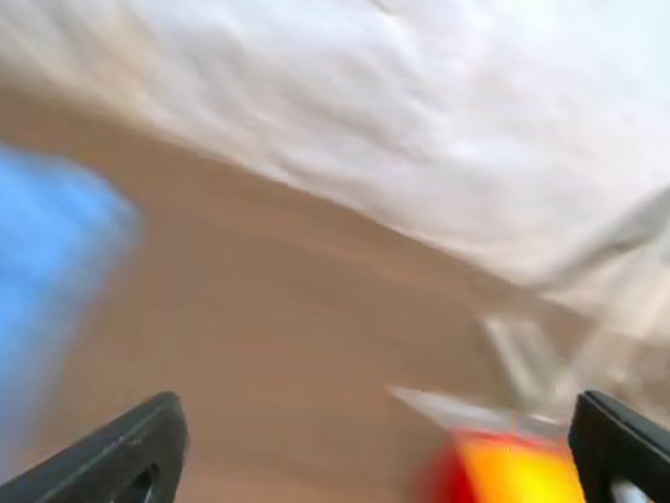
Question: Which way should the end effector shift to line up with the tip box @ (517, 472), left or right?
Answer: Right

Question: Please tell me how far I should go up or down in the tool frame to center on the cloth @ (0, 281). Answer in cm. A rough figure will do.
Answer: Down by 6 centimeters

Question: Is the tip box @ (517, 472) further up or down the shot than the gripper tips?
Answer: Down

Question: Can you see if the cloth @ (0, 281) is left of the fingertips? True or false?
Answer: True

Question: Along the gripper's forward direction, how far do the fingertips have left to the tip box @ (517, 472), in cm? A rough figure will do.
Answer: 14 centimeters

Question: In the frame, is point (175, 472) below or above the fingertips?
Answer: Below

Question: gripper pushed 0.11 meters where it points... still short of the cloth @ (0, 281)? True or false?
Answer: True

